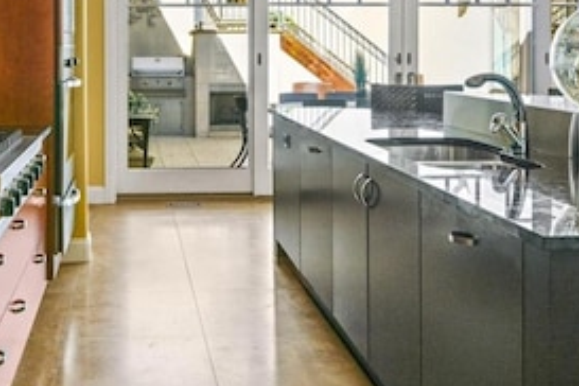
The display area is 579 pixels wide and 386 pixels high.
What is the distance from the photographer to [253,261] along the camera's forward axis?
476 cm

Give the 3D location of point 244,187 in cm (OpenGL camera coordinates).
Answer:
(-39, 5, -682)

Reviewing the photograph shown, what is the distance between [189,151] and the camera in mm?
6715

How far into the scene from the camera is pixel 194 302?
13.0 ft

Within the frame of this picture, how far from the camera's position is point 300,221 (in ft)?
13.4

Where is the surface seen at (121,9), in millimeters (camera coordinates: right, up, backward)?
(-1352, 1482, -6263)

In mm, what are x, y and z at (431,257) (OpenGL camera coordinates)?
(370, -166, -2267)

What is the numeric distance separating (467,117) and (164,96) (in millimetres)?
3567

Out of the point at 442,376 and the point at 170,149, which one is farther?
the point at 170,149

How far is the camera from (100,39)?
615 cm

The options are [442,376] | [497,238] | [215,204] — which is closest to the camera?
[497,238]

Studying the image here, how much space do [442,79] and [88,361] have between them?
15.3ft

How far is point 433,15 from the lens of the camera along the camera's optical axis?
684 cm

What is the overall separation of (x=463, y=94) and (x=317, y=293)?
3.61 feet

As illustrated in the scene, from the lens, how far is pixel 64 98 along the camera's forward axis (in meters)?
3.88

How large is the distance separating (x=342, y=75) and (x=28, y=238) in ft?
14.0

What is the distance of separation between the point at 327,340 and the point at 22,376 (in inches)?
50.3

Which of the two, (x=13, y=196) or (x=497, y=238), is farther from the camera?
(x=13, y=196)

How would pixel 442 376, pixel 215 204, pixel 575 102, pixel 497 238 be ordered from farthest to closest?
pixel 215 204 > pixel 575 102 > pixel 442 376 > pixel 497 238

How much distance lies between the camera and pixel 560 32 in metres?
2.59

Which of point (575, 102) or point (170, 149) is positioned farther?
point (170, 149)

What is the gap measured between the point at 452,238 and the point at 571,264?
1.31 ft

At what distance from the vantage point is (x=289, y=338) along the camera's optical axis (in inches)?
140
